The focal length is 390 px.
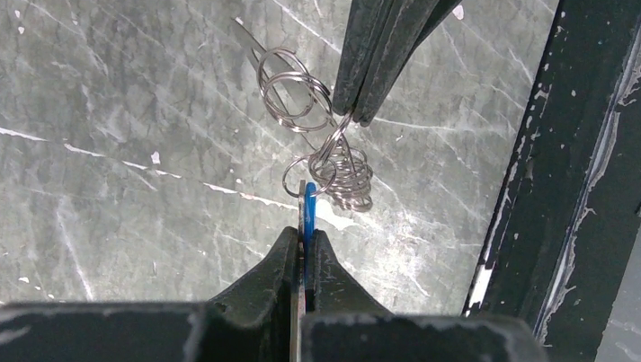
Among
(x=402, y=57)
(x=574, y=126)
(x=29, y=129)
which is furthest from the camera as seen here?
(x=574, y=126)

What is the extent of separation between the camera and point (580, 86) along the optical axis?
0.294m

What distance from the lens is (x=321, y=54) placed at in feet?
0.916

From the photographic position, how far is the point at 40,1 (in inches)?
10.35

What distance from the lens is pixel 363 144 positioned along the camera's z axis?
0.938 feet

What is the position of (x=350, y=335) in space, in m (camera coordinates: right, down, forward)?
(0.002, 0.013, 0.032)

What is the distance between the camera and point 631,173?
0.300m

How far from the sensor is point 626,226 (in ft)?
0.993

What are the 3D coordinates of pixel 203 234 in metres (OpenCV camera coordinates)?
(-0.085, 0.039, 0.282)

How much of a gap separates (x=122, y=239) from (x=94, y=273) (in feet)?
0.106

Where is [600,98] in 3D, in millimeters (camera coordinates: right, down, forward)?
(215, -64, 295)

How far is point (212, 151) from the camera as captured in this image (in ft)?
0.913

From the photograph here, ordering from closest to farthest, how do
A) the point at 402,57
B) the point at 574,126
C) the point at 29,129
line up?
the point at 402,57 → the point at 29,129 → the point at 574,126

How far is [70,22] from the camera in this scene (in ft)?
0.870

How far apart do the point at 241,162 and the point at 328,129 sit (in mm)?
67

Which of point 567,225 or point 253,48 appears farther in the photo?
point 567,225

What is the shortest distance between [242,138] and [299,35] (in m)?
0.084

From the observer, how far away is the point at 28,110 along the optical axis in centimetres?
26.7

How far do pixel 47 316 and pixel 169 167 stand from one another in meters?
0.258

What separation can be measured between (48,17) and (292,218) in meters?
0.216

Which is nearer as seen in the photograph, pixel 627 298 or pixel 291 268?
pixel 291 268

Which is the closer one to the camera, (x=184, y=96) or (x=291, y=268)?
(x=291, y=268)

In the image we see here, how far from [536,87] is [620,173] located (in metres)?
0.097
